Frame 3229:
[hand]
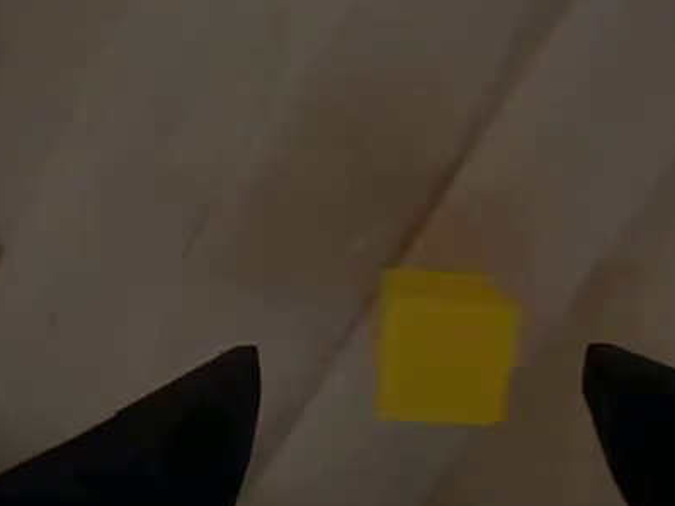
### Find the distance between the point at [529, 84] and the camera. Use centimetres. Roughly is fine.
13

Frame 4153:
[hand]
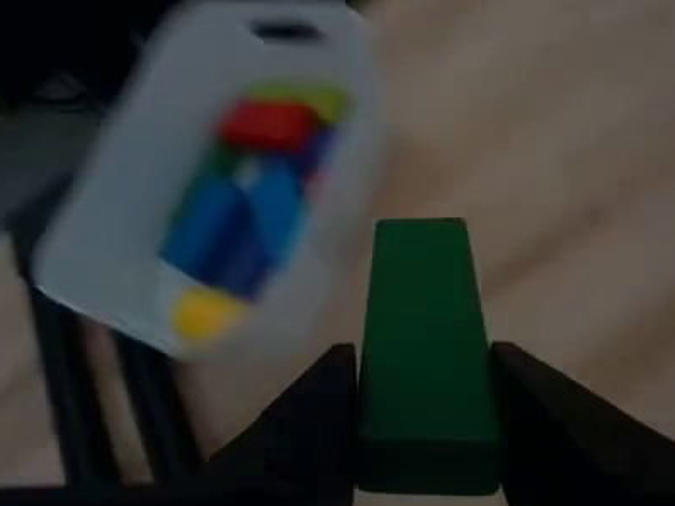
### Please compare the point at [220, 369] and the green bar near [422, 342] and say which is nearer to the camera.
green bar near [422, 342]

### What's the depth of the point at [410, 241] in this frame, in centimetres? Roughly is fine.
13

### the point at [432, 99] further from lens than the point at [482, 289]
yes

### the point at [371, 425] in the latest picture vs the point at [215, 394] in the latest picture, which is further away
point at [215, 394] in the latest picture

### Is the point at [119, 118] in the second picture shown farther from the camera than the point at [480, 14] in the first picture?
yes

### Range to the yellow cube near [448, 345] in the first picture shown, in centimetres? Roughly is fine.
12

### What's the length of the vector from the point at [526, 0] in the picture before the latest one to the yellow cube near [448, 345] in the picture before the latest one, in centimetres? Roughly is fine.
8

